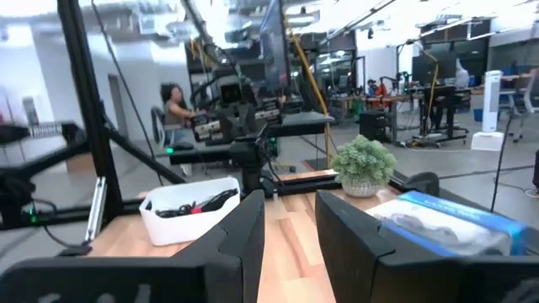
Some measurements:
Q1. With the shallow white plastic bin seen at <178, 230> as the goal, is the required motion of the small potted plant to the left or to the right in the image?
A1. left

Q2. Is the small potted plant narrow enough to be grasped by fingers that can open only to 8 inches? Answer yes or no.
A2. yes

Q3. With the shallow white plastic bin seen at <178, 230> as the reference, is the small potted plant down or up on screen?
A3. up

